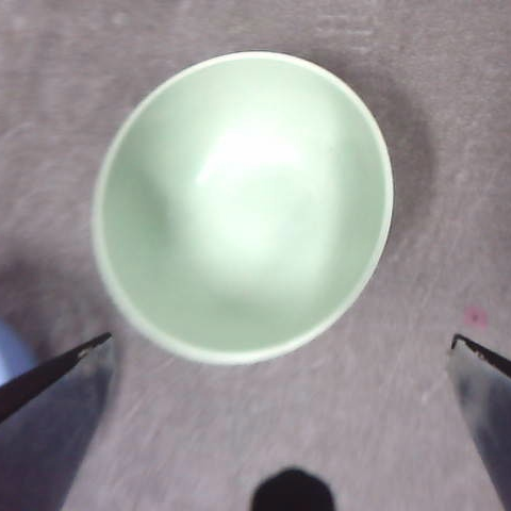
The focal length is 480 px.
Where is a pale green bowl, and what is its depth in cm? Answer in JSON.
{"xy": [245, 194], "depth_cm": 26.3}
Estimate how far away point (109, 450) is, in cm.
26.5
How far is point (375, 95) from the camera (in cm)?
25.8
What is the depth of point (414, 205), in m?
0.245
